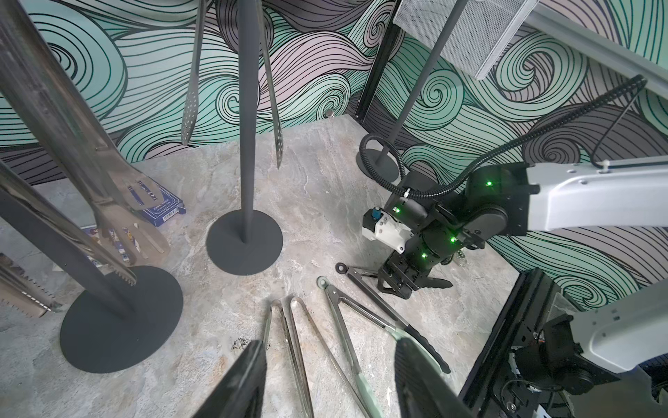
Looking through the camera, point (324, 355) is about 38 cm away.
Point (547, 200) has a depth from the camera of 24 cm.
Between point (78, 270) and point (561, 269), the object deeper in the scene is point (561, 269).
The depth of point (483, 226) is 28 cm.
